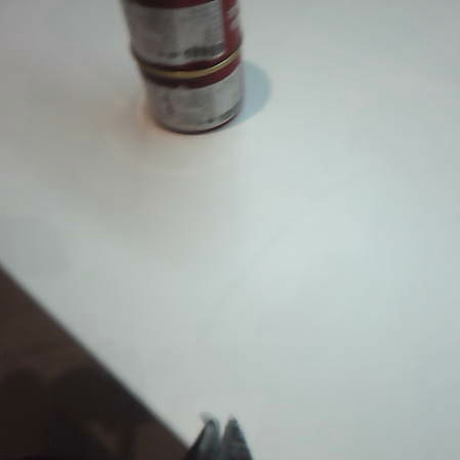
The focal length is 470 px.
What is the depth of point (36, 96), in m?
0.255
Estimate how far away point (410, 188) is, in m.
0.219
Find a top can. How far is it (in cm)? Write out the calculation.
Location: (176, 35)
Opposite edges: (130, 34), (241, 34)
Size in the image = 241 - 130 = 111 px
Real size ~ 4.9 cm
Depth = focal length * real size / size in the image = 470 * 4.9 / 111 = 20.7 cm
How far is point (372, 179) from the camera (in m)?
0.222
